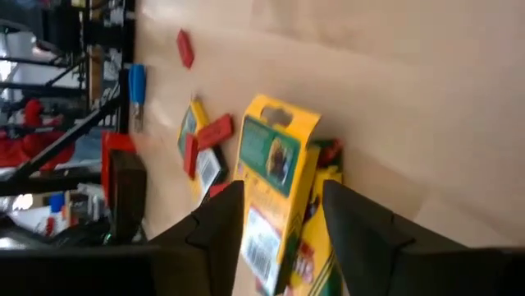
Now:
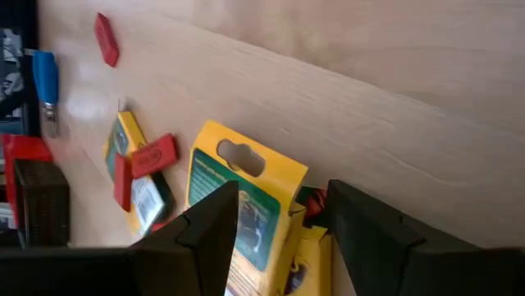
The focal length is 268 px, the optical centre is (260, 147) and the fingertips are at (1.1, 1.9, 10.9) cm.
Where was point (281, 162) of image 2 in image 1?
[304, 115]
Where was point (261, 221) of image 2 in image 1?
[287, 158]
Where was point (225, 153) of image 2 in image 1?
[265, 114]
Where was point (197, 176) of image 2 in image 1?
[245, 137]
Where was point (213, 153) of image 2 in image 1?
[258, 116]
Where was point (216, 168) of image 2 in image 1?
[259, 127]
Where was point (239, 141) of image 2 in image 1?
[277, 104]
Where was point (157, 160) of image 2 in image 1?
[217, 134]
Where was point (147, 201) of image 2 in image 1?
[208, 168]
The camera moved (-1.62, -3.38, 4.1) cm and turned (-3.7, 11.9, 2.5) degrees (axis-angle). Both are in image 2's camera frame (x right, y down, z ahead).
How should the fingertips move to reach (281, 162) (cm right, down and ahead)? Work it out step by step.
Same point in image 1: (304, 115)
Lens distortion: small
With the camera's turn undone = (304, 115) rotated by (3.7, -11.9, -2.5) degrees = (246, 97)
Disparity in y = 97 - 162 = -65 px
Pixels from centre = 97 - 147 = -50 px
Depth = (focal length * move down - pixels from centre * move ahead) / disparity = (268 * (-3.38) - (-50) * 4.1) / (-65) = (-905.84 - (-205)) / (-65) = -700.84 / (-65) = 10.8 cm
Right of the camera = (x - centre x) * depth / focal length = (281 - 260) * 10.8 / 268 = 0.8 cm
Down from the camera = (y - centre y) * depth / focal length = (162 - 147) * 10.8 / 268 = 0.6 cm
Offset = (right, down, depth) - fingertips = (0.8, 0.6, 10.8) - (1.1, 1.9, 10.9) = (-0.3, -1.3, -0.1) cm
Is that point where the fingertips would close? maybe
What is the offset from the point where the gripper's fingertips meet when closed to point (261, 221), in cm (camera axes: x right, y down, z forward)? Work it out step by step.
Same point in image 1: (287, 158)
Lens distortion: small
With the camera's turn undone = (287, 158) rotated by (3.7, -11.9, -2.5) degrees = (231, 141)
Disparity in y = 141 - 221 = -80 px
Pixels from centre = 141 - 147 = -6 px
Depth = (focal length * move down - pixels from centre * move ahead) / disparity = (268 * (-3.38) - (-6) * 4.1) / (-80) = (-905.84 - (-24.6)) / (-80) = -881.24 / (-80) = 11.0 cm
Right of the camera = (x - centre x) * depth / focal length = (261 - 260) * 11.0 / 268 = 0.0 cm
Down from the camera = (y - centre y) * depth / focal length = (221 - 147) * 11.0 / 268 = 3.0 cm
Offset = (right, down, depth) - fingertips = (0.0, 3.0, 11.0) - (1.1, 1.9, 10.9) = (-1.1, 1.1, 0.1) cm
Is that point where the fingertips would close? maybe
